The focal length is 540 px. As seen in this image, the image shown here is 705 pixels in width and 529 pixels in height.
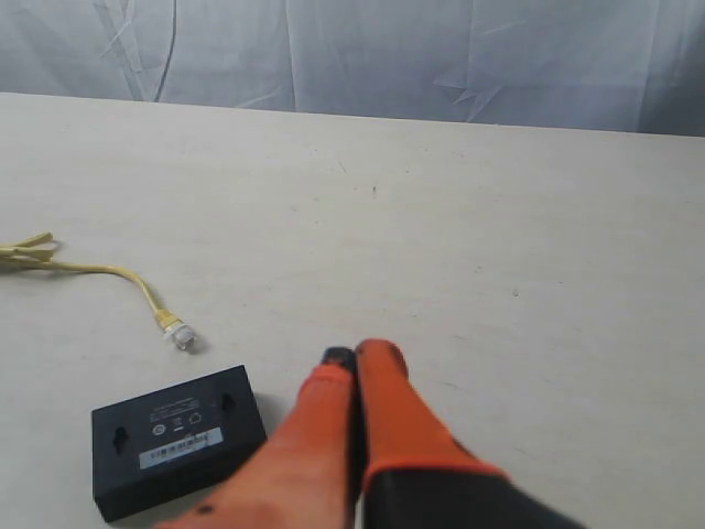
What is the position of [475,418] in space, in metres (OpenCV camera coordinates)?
(0.071, 0.102, 0.314)

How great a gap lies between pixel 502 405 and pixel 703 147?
1.483 feet

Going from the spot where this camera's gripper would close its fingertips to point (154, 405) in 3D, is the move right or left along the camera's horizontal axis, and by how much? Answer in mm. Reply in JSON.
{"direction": "left", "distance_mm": 109}

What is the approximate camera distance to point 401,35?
74.6 cm

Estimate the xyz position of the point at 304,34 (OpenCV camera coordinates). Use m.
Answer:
(-0.067, -0.296, 0.781)

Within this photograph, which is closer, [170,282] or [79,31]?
[170,282]

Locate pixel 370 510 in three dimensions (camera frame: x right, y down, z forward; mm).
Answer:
(3, 47, 95)

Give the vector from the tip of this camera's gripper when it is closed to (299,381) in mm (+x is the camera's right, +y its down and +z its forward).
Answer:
(-34, 54, 218)

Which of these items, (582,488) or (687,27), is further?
(687,27)

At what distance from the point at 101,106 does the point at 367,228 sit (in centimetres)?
46.9

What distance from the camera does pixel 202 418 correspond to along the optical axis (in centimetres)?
29.2

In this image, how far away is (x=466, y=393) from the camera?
1.078 ft

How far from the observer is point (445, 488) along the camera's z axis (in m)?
0.067

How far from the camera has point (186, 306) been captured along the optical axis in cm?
39.9

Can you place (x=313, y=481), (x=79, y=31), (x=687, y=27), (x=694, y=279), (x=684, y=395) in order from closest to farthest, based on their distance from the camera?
(x=313, y=481) < (x=684, y=395) < (x=694, y=279) < (x=687, y=27) < (x=79, y=31)

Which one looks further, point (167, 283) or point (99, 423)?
point (167, 283)

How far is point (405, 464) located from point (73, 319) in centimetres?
37.8

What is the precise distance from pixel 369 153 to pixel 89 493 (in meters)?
0.425

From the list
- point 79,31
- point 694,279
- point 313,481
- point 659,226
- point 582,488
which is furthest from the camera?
point 79,31

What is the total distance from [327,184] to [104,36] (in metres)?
0.557

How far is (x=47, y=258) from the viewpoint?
450 mm

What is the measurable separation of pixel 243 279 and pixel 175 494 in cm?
17.8

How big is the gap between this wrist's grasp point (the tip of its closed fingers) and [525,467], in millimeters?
209

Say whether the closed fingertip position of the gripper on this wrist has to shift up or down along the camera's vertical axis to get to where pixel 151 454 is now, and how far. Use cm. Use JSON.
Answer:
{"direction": "down", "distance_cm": 7.3}

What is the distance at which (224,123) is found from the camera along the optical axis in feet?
2.238

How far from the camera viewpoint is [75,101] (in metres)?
0.754

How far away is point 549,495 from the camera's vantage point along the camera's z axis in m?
0.276
